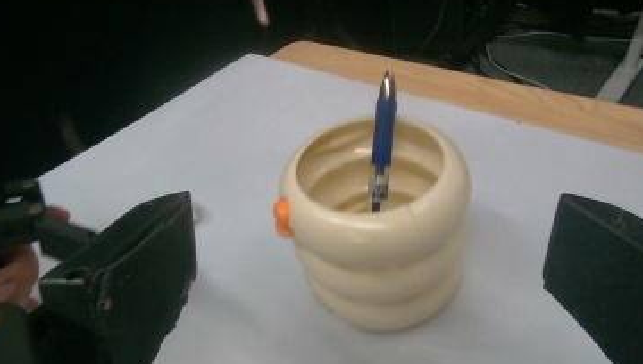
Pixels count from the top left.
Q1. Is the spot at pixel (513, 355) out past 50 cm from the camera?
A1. no

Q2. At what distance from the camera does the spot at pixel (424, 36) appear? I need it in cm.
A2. 152.3

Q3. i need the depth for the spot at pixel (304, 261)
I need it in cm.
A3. 22.1

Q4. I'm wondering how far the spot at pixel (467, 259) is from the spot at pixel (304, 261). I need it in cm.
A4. 11.7

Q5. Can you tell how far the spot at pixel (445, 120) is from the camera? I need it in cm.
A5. 38.1

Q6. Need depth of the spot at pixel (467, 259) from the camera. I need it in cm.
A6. 26.2

